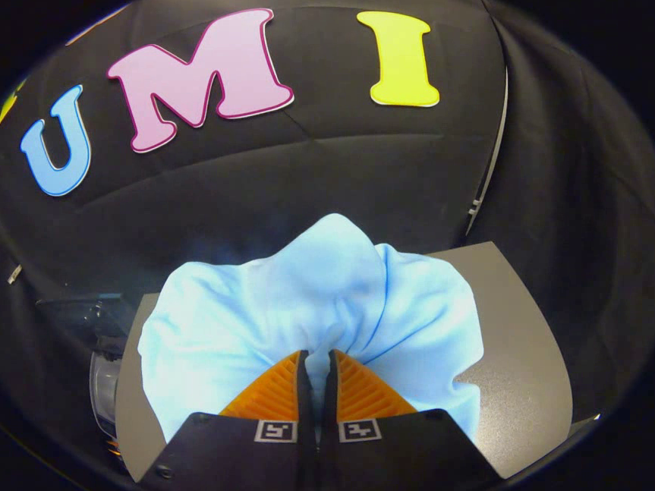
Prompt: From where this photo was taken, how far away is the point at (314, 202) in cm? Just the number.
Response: 54.6

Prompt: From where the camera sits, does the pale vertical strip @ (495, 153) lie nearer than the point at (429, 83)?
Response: No.

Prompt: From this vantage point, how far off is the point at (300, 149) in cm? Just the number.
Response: 45.4

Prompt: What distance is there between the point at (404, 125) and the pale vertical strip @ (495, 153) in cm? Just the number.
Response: 28.3

